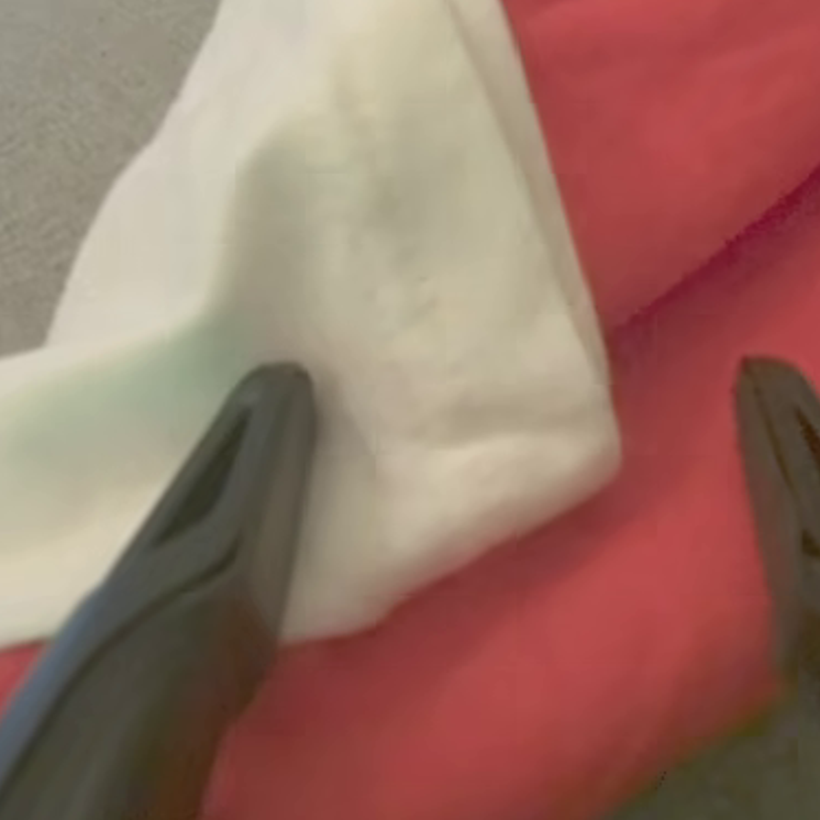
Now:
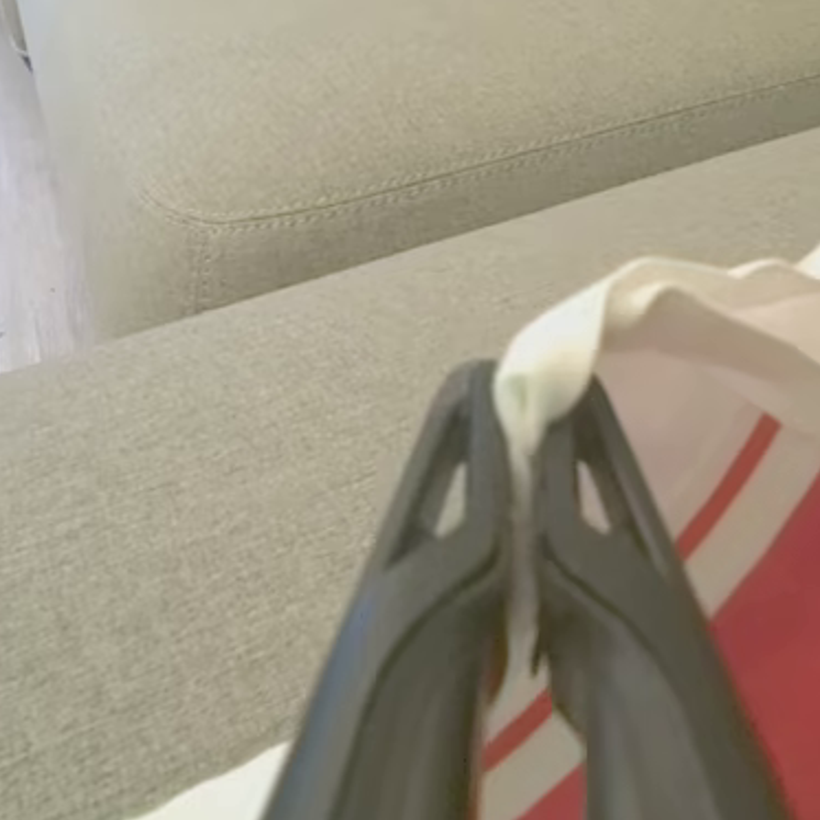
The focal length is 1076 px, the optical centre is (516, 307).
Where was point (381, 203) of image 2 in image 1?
out of view
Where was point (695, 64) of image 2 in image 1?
out of view
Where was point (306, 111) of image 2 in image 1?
out of view
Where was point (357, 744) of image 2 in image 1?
on the gripper
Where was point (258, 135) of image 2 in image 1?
out of view
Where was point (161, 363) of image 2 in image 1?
out of view
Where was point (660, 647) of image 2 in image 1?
on the gripper
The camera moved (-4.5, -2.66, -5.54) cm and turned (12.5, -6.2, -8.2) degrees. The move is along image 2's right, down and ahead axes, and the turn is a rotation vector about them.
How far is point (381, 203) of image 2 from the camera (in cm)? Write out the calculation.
Same point in image 1: out of view, so can't triangulate
Estimated depth ≈ 52.7 cm
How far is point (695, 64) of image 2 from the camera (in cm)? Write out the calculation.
Same point in image 1: out of view, so can't triangulate
Estimated depth ≈ 60.7 cm
